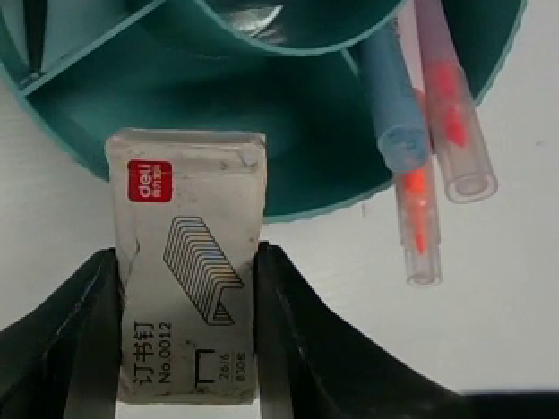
Query: Tell me the distance from the viewpoint to pixel x=531, y=135. Use millimetres. Digits only.
Result: 321
Query: Going by depth from the camera, is pixel x=156, y=34 the nearer one relative to pixel x=135, y=317? Write 1 for yes and 0 for no.
Result: 0
Query: Which one is less deep in the scene, pixel x=482, y=196 or pixel x=316, y=144?
Result: pixel x=482, y=196
Query: Compute the depth difference, pixel x=538, y=280 minus pixel x=375, y=15. Use millimetres. Digits only.
Result: 178
Query: What's the distance between pixel x=531, y=135 and pixel x=316, y=144, in millimetres? Digits only.
Result: 133
